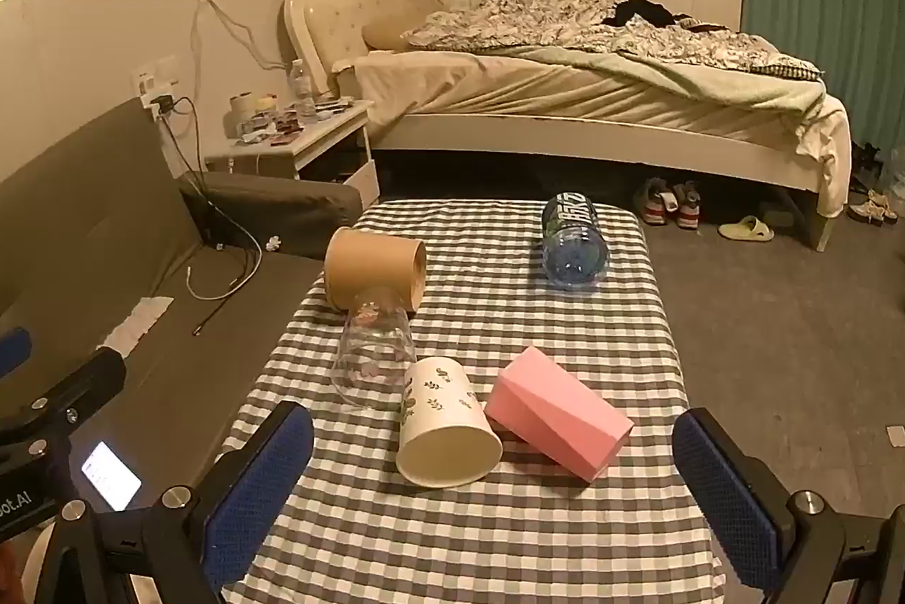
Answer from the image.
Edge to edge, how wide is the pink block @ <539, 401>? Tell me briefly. 57 mm, roughly.
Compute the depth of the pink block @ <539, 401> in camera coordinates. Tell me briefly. It's roughly 288 mm from the lens.
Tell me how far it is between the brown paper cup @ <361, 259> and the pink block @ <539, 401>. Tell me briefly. Somewhere around 221 mm.
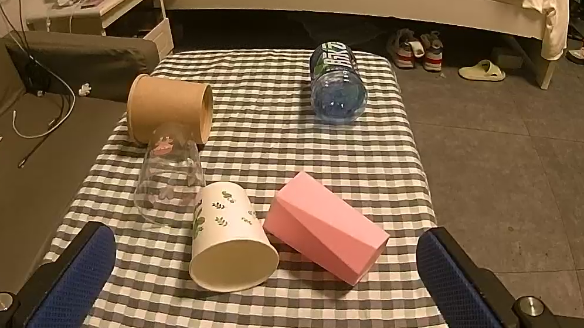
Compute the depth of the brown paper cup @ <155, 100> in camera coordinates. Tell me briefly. It's roughly 399 mm from the lens.
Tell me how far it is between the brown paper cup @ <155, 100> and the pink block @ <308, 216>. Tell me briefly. Somewhere around 221 mm.
